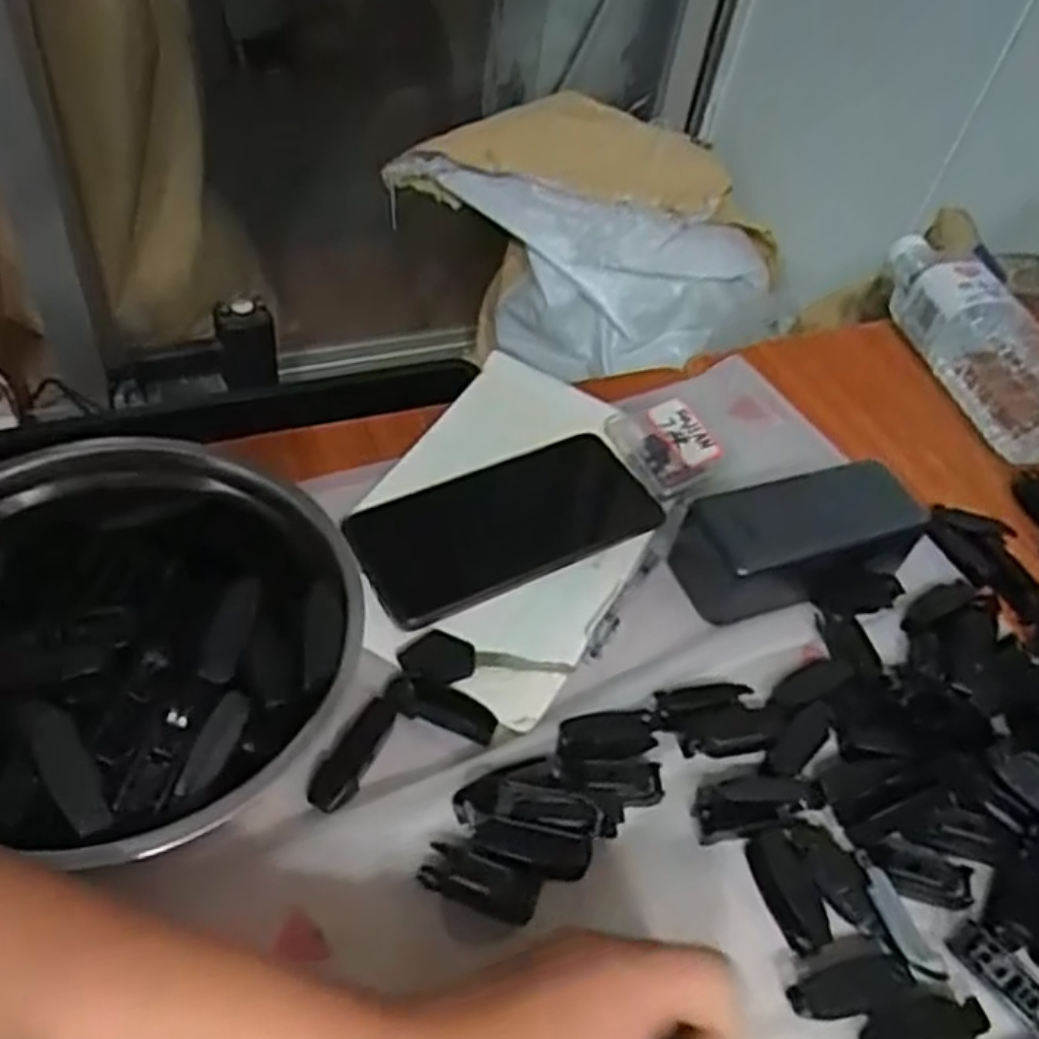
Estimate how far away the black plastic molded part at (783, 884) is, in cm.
39.0
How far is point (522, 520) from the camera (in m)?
0.49
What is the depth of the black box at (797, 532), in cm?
48.5
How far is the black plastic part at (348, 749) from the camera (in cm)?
39.9
